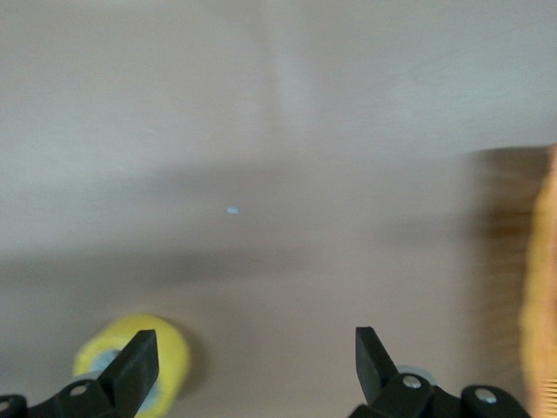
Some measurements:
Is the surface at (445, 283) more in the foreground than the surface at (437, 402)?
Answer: No
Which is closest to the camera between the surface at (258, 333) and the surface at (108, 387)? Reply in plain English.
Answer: The surface at (108, 387), it seems.
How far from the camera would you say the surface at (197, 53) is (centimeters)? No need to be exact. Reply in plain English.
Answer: It's roughly 34 cm from the lens.
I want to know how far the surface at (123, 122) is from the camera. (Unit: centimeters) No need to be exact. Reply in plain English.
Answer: 36 cm or so.
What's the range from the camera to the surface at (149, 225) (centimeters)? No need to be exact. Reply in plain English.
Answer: It's about 37 cm away.
